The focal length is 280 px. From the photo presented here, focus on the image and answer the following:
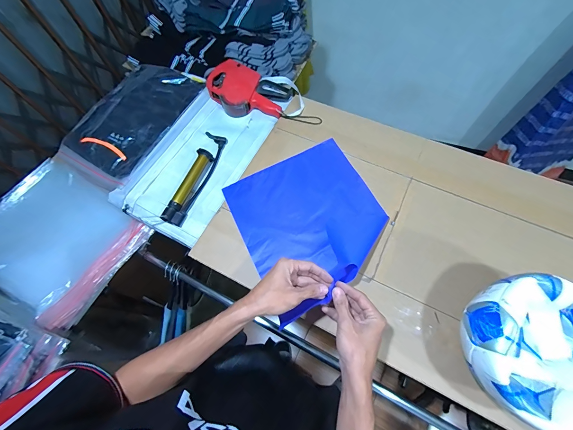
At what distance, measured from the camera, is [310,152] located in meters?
0.686

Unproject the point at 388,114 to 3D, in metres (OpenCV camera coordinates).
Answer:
(0.647, -0.641, 1.779)

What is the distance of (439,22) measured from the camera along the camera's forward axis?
1392mm

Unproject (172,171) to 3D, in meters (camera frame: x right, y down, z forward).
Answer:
(-0.279, -0.107, 0.682)

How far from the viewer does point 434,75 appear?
1.555 meters

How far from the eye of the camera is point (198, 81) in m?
0.875

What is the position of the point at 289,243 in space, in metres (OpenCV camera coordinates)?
(0.006, 0.060, 0.594)

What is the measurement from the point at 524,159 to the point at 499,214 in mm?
1105

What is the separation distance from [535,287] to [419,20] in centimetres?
151.1

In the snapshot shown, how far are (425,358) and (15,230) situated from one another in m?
1.052

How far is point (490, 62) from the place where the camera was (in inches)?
55.59

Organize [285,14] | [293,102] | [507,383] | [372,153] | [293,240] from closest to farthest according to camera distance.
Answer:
[507,383], [293,240], [372,153], [293,102], [285,14]

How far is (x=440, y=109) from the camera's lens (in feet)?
5.411

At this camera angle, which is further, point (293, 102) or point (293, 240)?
point (293, 102)

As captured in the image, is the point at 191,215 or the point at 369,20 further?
the point at 369,20

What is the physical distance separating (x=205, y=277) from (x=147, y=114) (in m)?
0.516

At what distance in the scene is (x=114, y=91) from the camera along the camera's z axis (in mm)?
838

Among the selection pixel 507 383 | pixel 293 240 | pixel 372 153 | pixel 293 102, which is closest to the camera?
pixel 507 383

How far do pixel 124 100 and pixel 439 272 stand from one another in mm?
936

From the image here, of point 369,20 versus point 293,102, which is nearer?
point 293,102

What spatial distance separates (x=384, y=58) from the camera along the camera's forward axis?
5.190 feet

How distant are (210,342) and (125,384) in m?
0.125

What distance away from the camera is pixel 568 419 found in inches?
14.42
